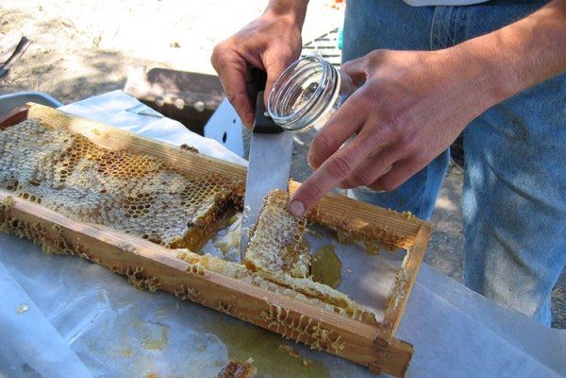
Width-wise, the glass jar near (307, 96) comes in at 7.4 cm.
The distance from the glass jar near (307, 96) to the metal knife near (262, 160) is 10.6 cm.
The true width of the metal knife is 4.2 cm.
